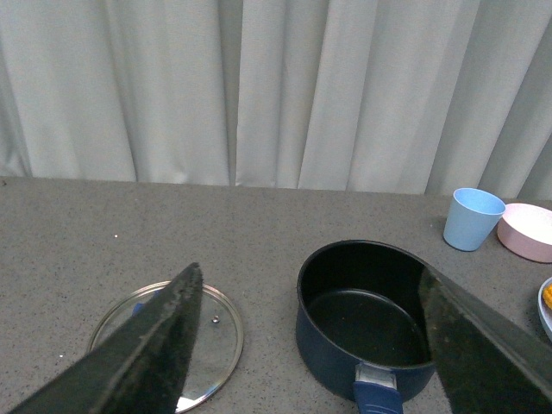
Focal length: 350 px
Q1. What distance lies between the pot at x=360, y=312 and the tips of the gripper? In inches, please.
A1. 14.3in

